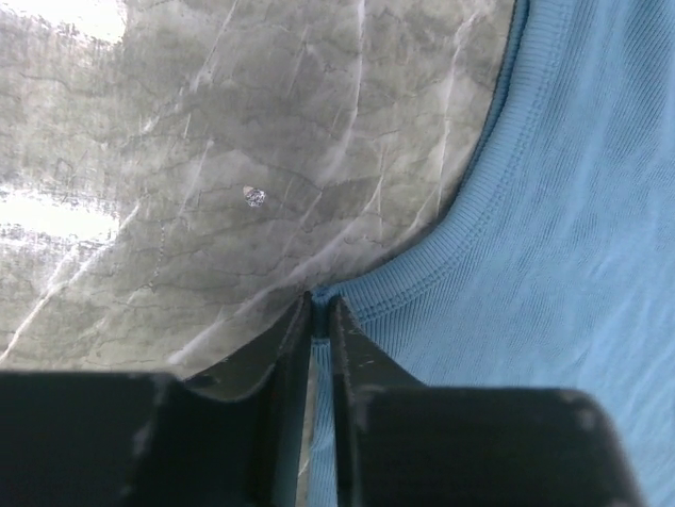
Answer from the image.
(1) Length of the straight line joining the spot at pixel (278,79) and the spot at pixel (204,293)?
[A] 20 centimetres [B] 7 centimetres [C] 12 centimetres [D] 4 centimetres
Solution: [B] 7 centimetres
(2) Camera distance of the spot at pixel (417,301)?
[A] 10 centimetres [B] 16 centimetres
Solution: [B] 16 centimetres
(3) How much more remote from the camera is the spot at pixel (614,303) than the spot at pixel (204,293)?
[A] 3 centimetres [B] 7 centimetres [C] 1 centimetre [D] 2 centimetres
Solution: [B] 7 centimetres
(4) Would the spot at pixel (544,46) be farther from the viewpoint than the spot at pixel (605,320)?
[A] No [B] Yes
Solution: [A] No
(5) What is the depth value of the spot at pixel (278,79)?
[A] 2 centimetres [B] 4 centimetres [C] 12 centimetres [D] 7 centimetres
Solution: [C] 12 centimetres
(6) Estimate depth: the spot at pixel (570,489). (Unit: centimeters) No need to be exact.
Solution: 3 centimetres
